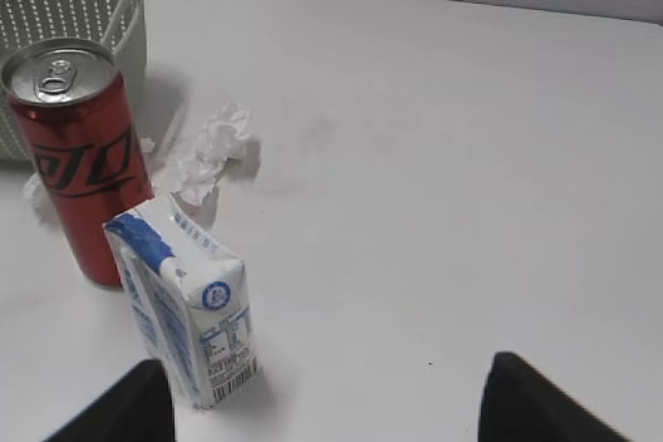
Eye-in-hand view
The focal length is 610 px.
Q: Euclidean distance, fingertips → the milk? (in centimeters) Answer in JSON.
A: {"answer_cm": 15.5}
